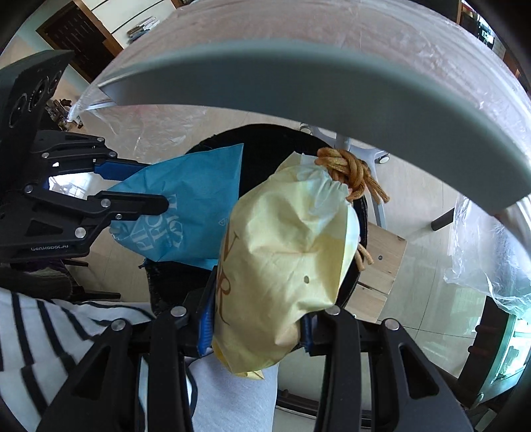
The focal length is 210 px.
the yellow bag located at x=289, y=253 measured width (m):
0.05
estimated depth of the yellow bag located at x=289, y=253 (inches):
3
